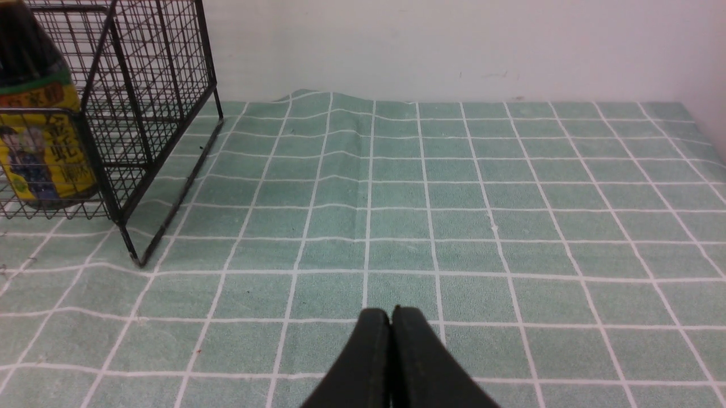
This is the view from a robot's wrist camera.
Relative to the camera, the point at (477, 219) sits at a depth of 39.9 centimeters.
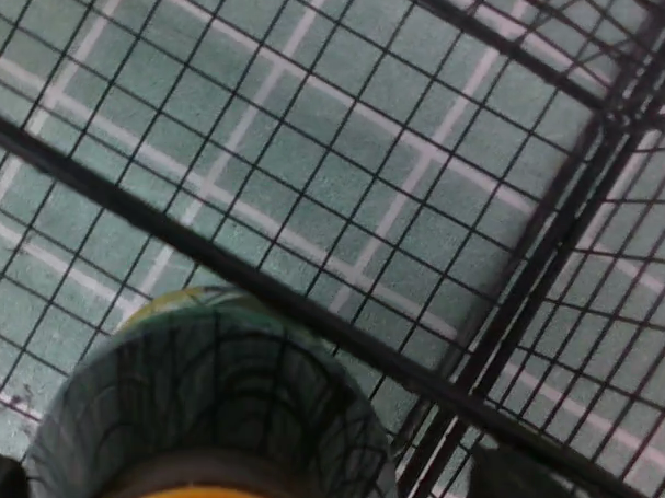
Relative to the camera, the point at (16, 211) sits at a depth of 26.6 centimeters.
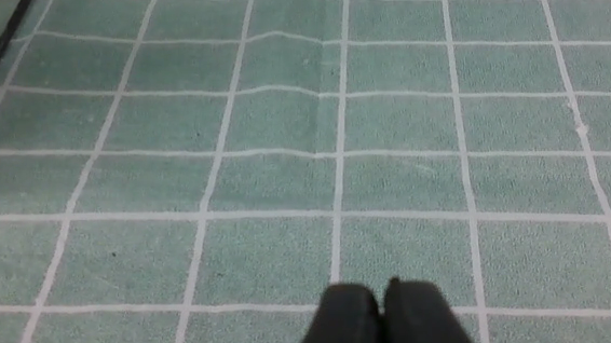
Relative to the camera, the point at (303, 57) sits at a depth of 43.0 centimeters.
